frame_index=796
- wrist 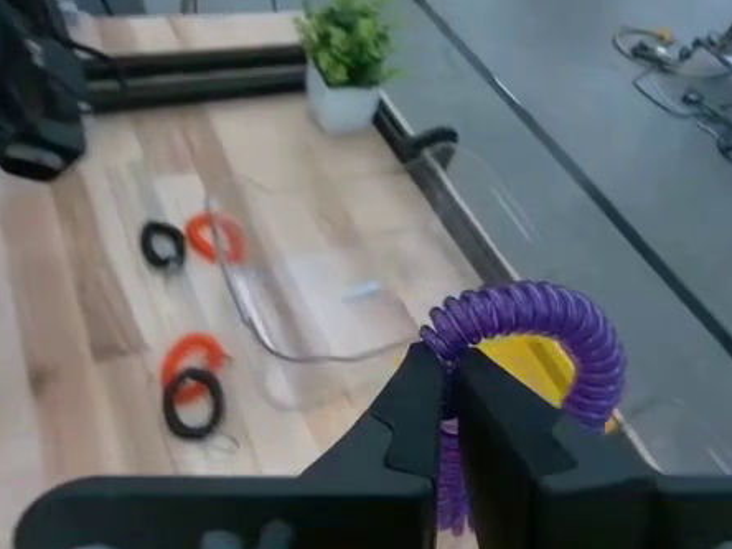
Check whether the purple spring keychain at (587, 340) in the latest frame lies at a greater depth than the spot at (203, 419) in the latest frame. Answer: nope
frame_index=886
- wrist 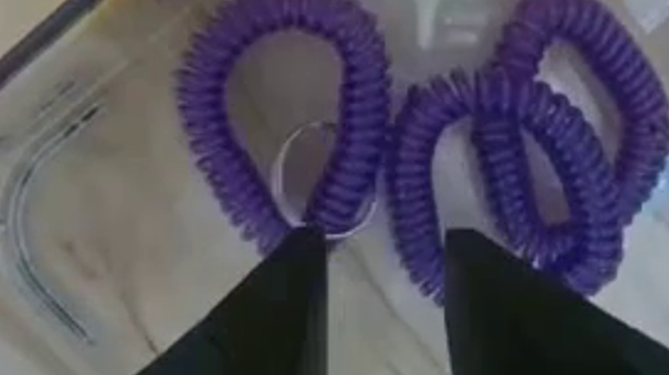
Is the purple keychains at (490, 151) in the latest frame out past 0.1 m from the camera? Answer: yep
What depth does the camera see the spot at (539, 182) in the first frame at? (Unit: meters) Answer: 2.10
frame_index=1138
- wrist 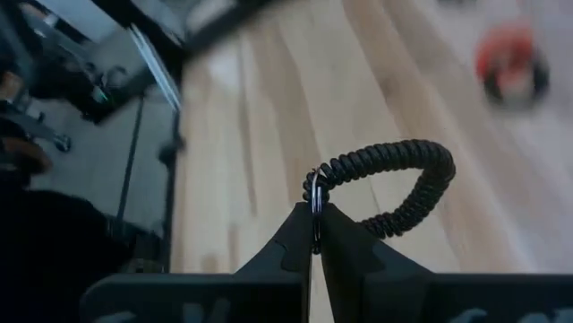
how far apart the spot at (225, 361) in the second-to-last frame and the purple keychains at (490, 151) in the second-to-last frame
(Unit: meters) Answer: 0.10
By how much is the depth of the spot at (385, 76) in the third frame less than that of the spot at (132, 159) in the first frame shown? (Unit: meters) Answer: 0.22
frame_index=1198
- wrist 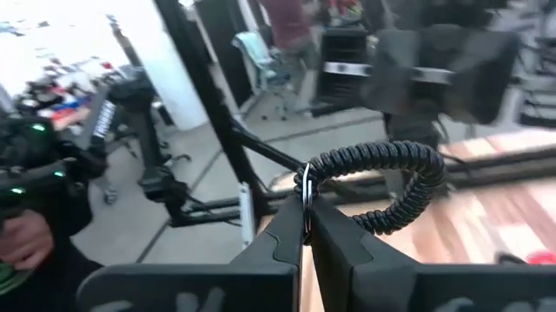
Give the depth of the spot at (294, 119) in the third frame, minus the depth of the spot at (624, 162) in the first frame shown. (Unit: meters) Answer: -1.93
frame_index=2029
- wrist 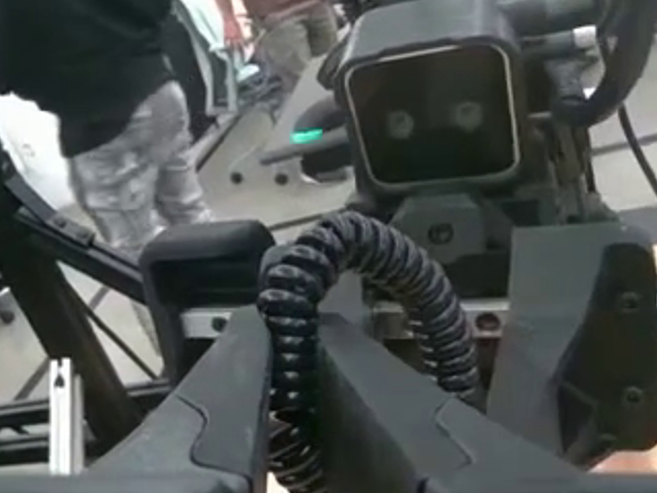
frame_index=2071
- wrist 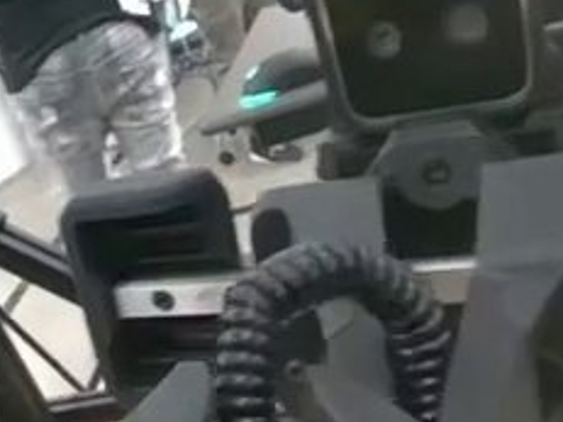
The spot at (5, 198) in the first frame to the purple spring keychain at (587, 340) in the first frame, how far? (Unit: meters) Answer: 0.54
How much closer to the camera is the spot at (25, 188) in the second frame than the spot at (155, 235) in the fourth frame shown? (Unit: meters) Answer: 2.13
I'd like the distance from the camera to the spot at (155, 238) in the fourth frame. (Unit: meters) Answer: 2.26
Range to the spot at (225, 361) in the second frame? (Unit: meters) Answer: 0.07
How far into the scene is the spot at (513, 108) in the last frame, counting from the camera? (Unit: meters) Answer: 0.19
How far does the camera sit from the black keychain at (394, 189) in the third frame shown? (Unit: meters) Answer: 0.27
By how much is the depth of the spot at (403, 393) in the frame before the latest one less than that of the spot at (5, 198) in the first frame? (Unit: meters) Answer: 0.42
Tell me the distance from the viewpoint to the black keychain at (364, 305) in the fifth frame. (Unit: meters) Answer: 0.18
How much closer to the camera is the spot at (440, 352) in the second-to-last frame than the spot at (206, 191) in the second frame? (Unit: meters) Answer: 0.04
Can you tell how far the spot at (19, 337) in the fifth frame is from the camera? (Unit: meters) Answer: 2.87
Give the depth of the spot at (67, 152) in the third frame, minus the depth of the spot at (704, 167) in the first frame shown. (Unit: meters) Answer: 0.43
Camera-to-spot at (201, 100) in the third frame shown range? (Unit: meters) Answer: 0.51
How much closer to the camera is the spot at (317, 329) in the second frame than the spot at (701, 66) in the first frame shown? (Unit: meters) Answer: 2.95
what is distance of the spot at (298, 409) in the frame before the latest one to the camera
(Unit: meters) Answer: 0.10
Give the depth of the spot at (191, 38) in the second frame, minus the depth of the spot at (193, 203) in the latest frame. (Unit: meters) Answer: -0.04
